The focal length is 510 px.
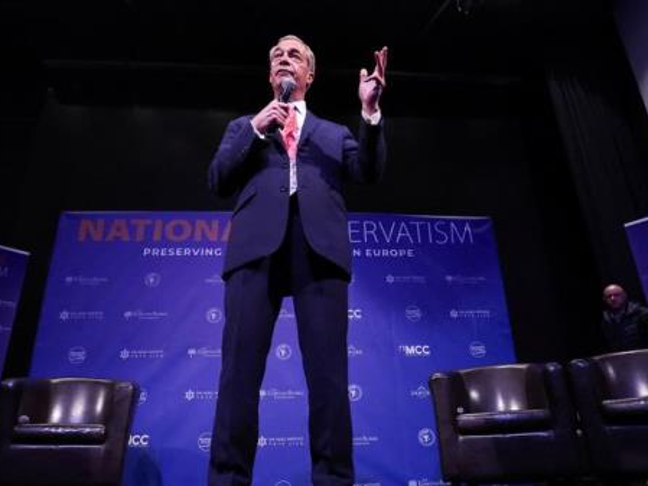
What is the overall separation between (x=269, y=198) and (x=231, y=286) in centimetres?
27

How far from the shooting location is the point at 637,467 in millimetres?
2455

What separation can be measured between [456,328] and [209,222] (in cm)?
237

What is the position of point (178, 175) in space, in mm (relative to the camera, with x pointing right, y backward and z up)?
(-1489, -5141, 693)

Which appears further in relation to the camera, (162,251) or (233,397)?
(162,251)

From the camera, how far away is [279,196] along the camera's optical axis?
1433 millimetres

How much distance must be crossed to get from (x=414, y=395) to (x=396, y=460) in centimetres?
52

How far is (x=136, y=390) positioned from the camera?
293cm

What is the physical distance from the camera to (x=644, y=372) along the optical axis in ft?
9.03

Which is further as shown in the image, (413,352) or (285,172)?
(413,352)

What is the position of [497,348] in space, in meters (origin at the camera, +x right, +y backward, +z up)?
(1.46, -4.50, -0.90)

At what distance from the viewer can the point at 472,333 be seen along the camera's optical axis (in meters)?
4.52

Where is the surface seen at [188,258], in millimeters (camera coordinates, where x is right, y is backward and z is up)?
(-1205, -4474, -139)

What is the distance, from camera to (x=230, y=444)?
1.19 m

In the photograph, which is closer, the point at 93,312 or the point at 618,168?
the point at 93,312

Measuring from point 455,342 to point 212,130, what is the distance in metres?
3.23

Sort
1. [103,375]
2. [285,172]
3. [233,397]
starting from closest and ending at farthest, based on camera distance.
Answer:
[233,397] → [285,172] → [103,375]

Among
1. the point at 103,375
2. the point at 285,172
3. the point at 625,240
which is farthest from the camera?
the point at 625,240

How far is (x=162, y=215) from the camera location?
467cm

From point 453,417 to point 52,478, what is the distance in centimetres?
216

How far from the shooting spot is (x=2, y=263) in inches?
162

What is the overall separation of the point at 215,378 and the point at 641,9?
17.7ft

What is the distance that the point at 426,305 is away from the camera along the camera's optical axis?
4580 mm
